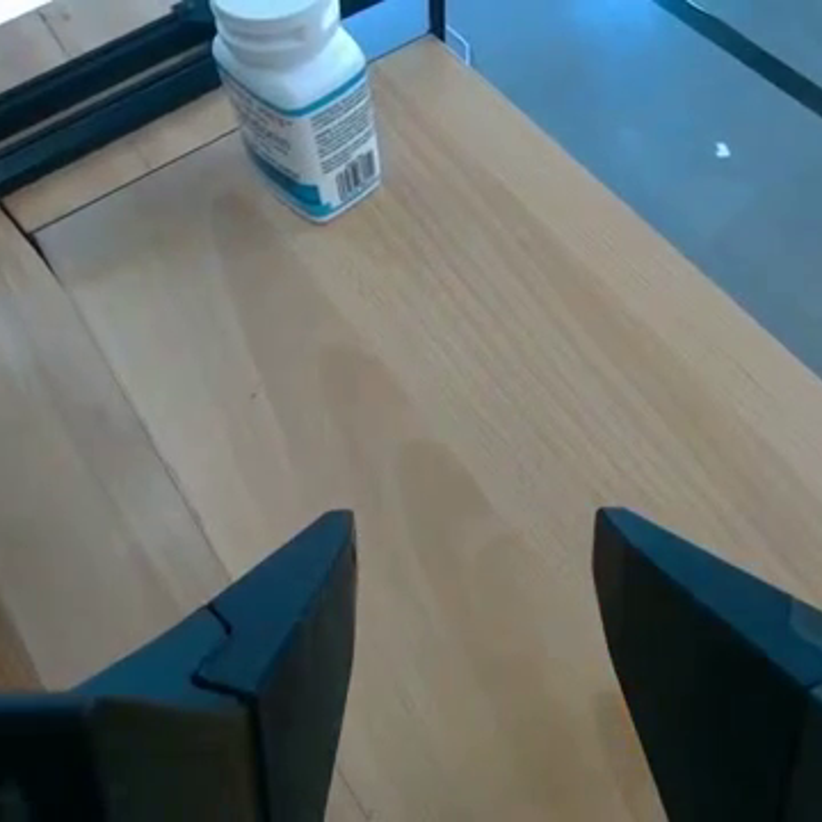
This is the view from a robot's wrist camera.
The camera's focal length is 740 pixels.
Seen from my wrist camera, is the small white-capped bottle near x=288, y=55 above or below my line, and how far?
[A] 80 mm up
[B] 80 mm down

A

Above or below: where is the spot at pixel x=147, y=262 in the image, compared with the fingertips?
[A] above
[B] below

A

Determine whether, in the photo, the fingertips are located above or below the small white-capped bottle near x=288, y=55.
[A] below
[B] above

A

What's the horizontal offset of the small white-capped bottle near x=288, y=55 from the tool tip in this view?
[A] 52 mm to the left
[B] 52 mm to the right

A

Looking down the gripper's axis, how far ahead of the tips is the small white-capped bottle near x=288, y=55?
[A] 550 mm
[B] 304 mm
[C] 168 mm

C

